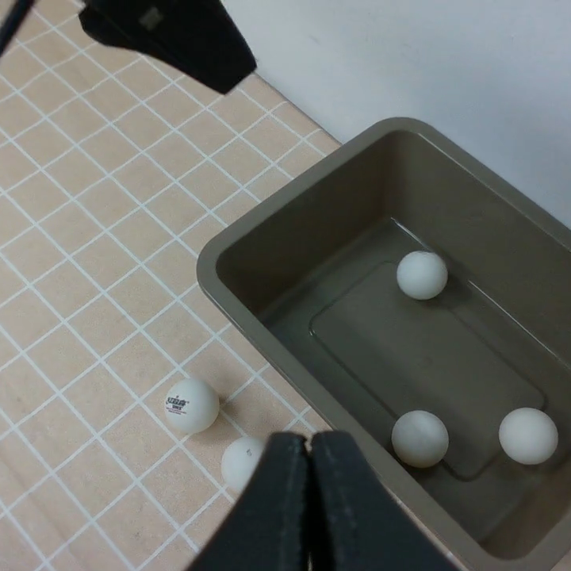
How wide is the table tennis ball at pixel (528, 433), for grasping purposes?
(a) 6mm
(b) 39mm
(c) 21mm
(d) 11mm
b
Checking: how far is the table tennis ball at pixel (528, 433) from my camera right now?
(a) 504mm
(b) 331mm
a
